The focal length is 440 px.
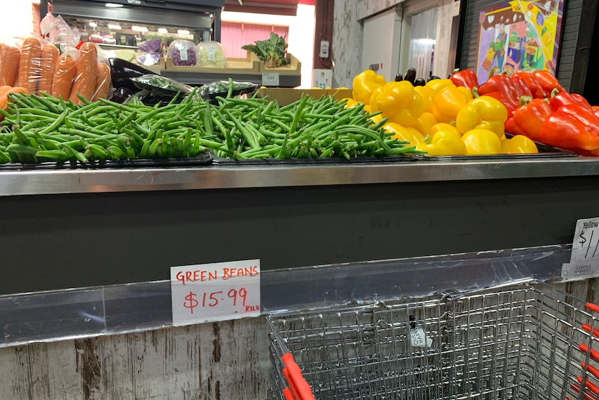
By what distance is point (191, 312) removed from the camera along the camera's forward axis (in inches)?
39.8

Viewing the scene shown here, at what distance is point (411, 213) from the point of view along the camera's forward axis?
3.76 ft

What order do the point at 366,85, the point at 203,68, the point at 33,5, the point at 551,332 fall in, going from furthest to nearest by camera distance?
the point at 33,5, the point at 203,68, the point at 366,85, the point at 551,332

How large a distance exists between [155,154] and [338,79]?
224 inches

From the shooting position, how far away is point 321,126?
126cm

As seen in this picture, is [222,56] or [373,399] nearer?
[373,399]

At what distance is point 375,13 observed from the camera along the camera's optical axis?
18.2 ft

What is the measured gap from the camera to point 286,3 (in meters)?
6.55

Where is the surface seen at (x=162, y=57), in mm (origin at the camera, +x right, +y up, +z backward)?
(-1222, 1275, -3973)

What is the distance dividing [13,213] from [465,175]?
1.04 metres

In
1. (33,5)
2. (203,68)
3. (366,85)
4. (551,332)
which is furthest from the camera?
(33,5)

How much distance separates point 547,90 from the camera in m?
2.03

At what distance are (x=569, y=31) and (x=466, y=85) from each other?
1424 millimetres

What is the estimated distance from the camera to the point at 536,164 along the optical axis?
4.02ft

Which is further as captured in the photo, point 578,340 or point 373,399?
point 578,340

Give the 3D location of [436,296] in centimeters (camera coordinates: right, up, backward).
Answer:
(38, -26, -122)

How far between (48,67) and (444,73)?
3.66 meters

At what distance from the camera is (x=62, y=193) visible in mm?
872

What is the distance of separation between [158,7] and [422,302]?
404cm

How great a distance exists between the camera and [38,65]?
1.49 meters

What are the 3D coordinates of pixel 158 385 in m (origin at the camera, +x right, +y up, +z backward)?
(-0.34, -0.45, -1.08)

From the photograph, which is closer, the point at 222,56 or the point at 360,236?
the point at 360,236

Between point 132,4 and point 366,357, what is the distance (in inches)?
161
